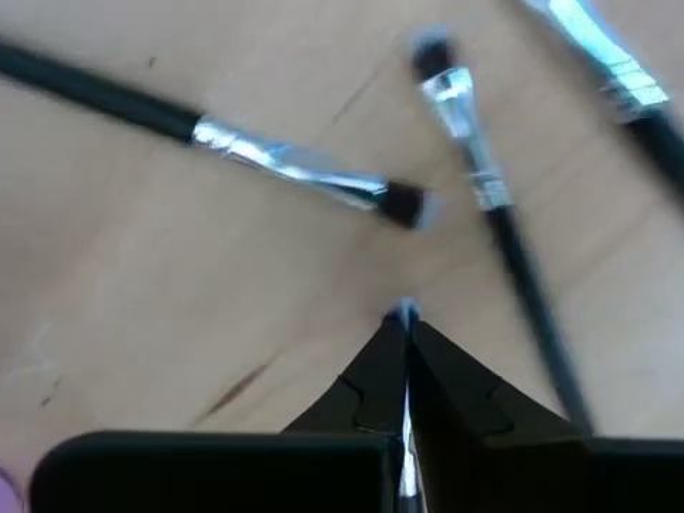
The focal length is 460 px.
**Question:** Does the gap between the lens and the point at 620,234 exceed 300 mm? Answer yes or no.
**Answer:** no

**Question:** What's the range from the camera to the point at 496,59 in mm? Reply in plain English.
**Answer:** Somewhere near 96 mm.

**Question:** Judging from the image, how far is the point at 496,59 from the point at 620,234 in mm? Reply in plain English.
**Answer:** Just about 50 mm.

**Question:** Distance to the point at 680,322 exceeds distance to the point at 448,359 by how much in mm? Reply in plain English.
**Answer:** Approximately 28 mm.

